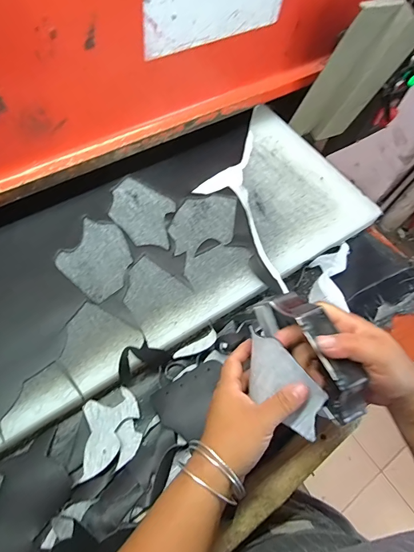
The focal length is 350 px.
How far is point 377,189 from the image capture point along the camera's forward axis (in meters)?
1.990

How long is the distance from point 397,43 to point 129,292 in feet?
2.101

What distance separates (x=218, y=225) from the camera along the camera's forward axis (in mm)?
572

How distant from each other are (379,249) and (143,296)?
0.417 metres

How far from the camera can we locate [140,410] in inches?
17.36

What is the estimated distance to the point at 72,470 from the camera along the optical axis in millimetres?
398

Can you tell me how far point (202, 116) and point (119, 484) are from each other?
1.813ft

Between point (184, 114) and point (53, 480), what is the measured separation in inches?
21.86

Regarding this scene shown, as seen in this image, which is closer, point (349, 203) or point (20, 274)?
point (20, 274)

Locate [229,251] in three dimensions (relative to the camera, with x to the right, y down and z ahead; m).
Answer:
(0.033, -0.037, 0.548)

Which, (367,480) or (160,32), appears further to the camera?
(367,480)

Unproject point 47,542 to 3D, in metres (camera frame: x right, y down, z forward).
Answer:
(-0.166, 0.277, 0.355)

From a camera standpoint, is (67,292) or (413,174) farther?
(413,174)

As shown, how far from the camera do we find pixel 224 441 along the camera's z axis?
31.4 centimetres

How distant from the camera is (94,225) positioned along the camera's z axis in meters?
0.535

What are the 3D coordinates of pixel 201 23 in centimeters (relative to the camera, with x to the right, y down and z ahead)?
(-0.8, -34.8, 48.9)

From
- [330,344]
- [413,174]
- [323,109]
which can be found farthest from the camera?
[413,174]

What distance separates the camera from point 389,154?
178.9cm

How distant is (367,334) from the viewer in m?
0.336

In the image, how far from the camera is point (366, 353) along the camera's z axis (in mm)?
315

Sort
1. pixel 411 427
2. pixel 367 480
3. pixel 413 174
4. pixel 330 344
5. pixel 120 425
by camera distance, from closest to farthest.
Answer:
pixel 330 344 < pixel 411 427 < pixel 120 425 < pixel 367 480 < pixel 413 174

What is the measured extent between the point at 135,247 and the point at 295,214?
0.926 feet

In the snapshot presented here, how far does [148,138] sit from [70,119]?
12.4cm
